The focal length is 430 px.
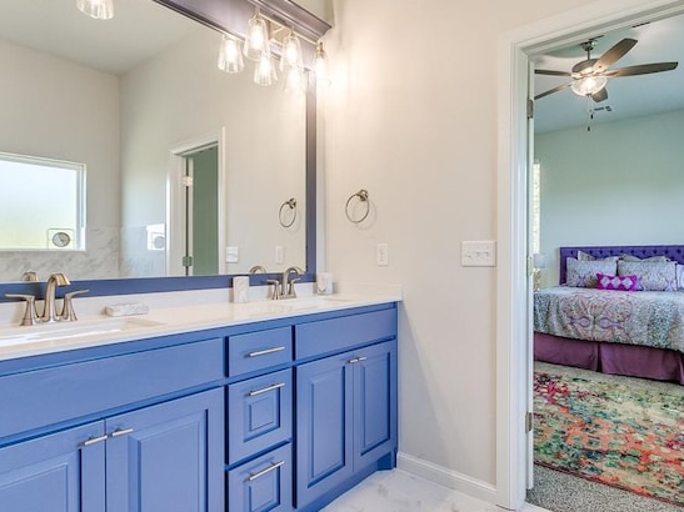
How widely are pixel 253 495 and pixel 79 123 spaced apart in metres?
1.53

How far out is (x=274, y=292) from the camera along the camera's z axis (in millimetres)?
2246

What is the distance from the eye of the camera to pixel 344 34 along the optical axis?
8.12 feet

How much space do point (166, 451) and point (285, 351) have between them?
523 mm

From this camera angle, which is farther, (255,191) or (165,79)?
(255,191)

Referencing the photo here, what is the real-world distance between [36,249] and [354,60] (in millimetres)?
1825

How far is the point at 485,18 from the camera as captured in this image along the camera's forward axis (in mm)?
1922

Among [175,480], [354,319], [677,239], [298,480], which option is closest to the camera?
[175,480]

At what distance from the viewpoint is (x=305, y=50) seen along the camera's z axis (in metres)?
2.48

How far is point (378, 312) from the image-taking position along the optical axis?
2.06 metres

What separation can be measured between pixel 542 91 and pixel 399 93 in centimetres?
306

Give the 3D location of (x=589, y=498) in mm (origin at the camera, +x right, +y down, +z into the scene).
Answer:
(1104, 1085, 1895)

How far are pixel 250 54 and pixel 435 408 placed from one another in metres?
2.01

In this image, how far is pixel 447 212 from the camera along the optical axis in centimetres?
203

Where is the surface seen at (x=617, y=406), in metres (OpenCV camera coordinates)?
(1.95, 1.07, 3.02)

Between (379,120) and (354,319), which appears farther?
(379,120)

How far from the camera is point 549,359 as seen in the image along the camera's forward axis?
4158mm

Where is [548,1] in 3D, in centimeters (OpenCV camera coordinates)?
(84, -104, 176)

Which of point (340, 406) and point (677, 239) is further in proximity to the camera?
point (677, 239)

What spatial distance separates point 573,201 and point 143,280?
5.86 meters

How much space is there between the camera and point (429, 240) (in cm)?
209

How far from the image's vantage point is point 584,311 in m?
3.92

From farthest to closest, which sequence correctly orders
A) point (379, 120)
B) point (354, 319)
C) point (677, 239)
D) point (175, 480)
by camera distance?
point (677, 239), point (379, 120), point (354, 319), point (175, 480)
